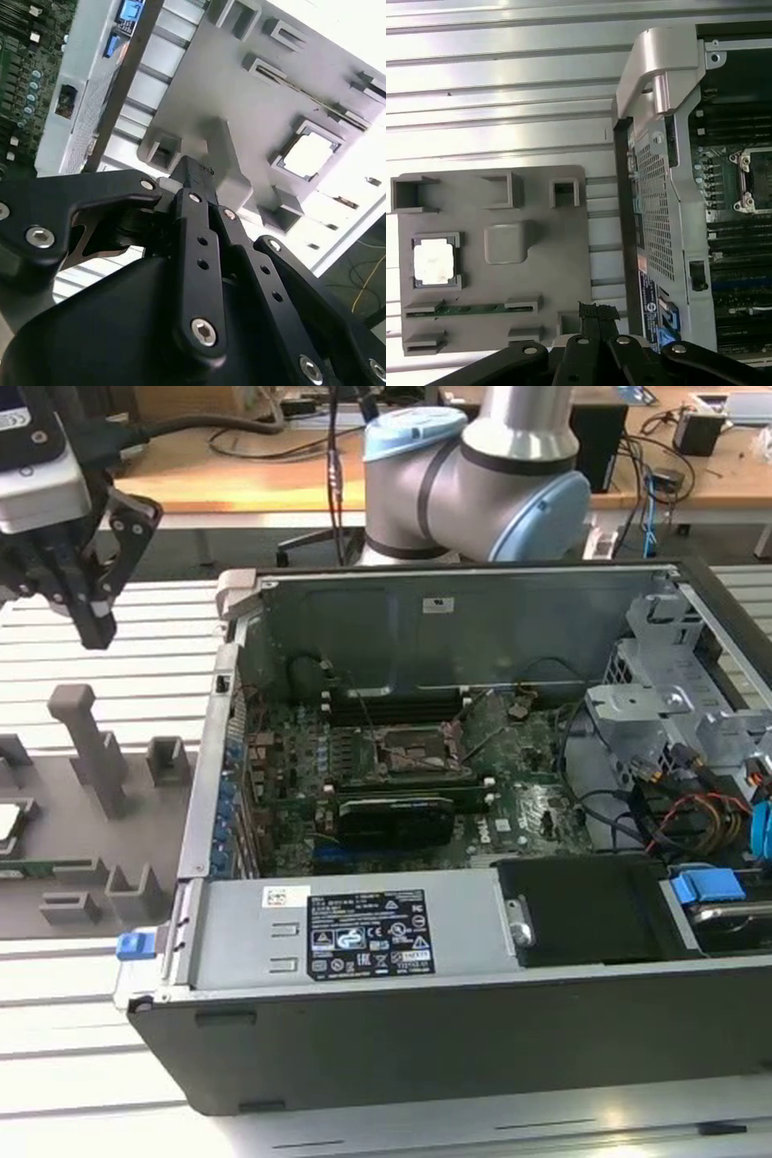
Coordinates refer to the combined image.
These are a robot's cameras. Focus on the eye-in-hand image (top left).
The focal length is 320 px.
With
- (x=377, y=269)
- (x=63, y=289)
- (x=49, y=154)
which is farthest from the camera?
(x=377, y=269)

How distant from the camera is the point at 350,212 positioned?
1.440 ft

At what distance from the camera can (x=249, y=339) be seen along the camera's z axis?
7.8 cm

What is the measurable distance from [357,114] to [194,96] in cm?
17.9

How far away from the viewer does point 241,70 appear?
1.088 ft

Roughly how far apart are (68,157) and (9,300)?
0.533 ft

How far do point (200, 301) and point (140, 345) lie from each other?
17 mm

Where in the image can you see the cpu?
(311, 155)

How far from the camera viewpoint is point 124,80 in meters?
0.321

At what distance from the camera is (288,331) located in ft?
0.250

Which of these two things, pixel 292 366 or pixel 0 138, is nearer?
pixel 292 366

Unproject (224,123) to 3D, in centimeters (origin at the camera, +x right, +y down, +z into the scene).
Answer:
(3.3, -7.6, 35.0)

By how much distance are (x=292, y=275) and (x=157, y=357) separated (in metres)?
0.063

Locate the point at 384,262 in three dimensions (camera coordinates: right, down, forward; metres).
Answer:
(0.937, 0.342, 1.627)

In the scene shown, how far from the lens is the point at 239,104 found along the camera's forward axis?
35.0cm

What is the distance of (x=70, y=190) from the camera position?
0.091 meters

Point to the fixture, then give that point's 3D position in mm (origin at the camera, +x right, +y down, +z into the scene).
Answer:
[237, 105], at (47, -96, 351)

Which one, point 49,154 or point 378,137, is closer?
point 49,154

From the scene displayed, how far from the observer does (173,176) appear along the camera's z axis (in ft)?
0.524
